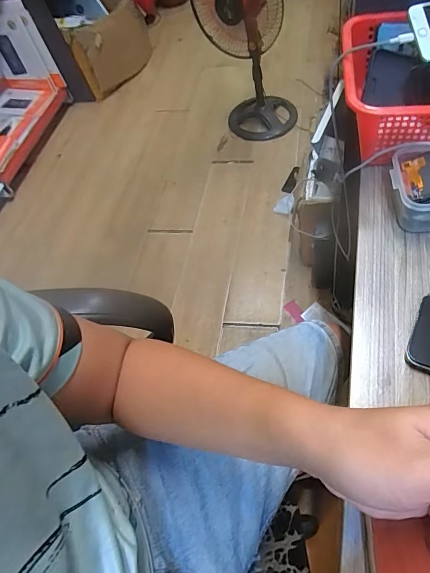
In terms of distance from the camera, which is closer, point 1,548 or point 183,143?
point 1,548

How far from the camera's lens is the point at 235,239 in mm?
1423

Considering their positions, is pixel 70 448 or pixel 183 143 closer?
pixel 70 448

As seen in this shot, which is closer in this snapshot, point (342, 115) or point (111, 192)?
point (342, 115)

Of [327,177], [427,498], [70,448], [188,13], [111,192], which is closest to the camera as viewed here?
[427,498]

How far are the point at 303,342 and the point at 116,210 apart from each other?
1349mm

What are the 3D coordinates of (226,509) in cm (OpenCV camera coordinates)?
(2.1, 26.1, 43.4)

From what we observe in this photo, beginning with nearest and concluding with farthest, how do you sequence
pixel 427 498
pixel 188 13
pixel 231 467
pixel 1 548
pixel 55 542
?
1. pixel 427 498
2. pixel 1 548
3. pixel 55 542
4. pixel 231 467
5. pixel 188 13

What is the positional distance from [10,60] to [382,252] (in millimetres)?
2294

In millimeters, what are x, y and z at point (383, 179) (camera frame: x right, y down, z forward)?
(218, -137, 437)

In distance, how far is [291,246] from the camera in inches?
51.21

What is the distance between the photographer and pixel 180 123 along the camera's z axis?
191.1cm

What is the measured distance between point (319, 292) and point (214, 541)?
35.97 inches

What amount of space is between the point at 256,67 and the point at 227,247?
78.9 centimetres

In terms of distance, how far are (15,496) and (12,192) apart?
5.827ft

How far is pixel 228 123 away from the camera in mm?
1811

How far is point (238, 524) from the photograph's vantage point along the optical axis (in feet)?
1.425

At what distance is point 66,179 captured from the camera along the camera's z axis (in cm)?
186.5

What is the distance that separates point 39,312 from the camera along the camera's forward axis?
32.7cm

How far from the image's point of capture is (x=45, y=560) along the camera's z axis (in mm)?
276

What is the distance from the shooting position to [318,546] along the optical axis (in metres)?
0.870

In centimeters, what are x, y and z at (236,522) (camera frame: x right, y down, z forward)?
(3.2, 27.8, 43.5)

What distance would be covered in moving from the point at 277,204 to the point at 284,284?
14.28 inches
